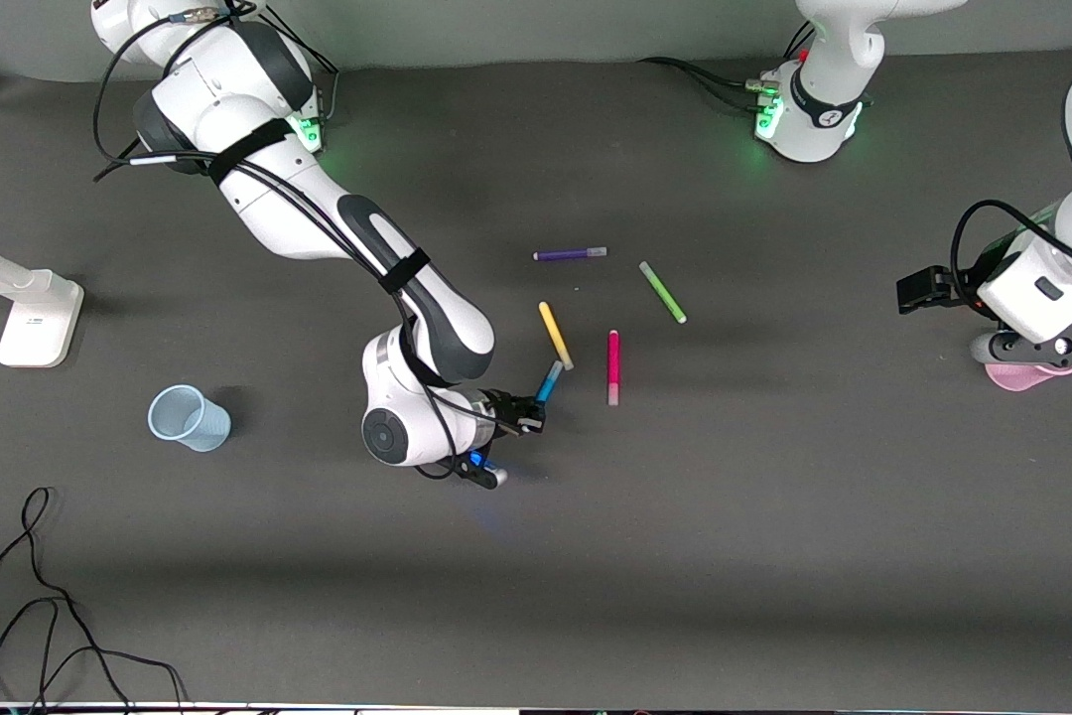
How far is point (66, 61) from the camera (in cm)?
134.0
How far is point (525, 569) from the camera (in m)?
0.996
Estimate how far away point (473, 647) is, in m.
0.957
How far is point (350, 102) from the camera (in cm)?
132.3
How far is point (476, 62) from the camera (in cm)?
133.8
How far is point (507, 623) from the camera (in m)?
0.970
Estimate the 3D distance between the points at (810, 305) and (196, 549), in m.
1.093
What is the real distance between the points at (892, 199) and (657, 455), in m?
0.661
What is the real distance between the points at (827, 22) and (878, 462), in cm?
67.3
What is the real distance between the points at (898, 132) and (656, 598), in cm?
98.6
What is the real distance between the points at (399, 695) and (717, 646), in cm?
46.9
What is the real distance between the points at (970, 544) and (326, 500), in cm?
99.4
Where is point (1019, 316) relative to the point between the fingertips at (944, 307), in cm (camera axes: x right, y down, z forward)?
-7.0, 2.3, -19.9
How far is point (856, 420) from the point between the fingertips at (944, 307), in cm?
37.8
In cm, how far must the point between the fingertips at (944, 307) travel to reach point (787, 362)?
38.0
